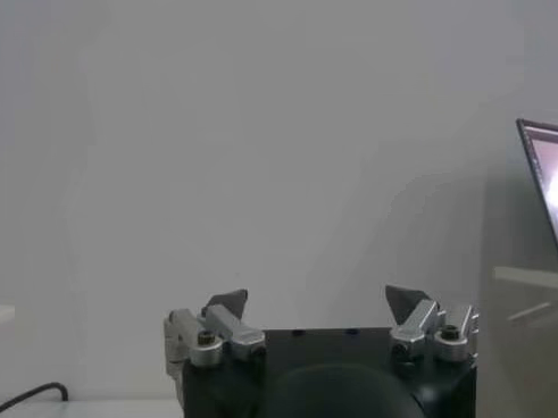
Give the depth of the spot at pixel (x=174, y=266) relative to the camera. Tell me briefly.
Answer:
Roughly 21.6 in.
Looking at this photo, what's the depth of the spot at pixel (x=161, y=268)? Tell me briefly.
Answer:
Looks like 21.5 in.
In this picture, how far from the camera is the spot at pixel (x=394, y=101)? Answer in a sentence.
Answer:
It's 23.9 in away.
How much distance lies between the spot at pixel (x=174, y=266) and the spot at pixel (x=342, y=117), point to point? Tell me briefly.
Answer:
Around 13.5 in, point to point.
Need depth of the spot at pixel (x=100, y=276) from the camera. Tell me briefly.
Answer:
Close to 21.2 in.
Can you measure the spot at pixel (x=379, y=299) to the spot at pixel (x=394, y=101)? Answer in a sentence.
Answer:
It's about 12.6 in.
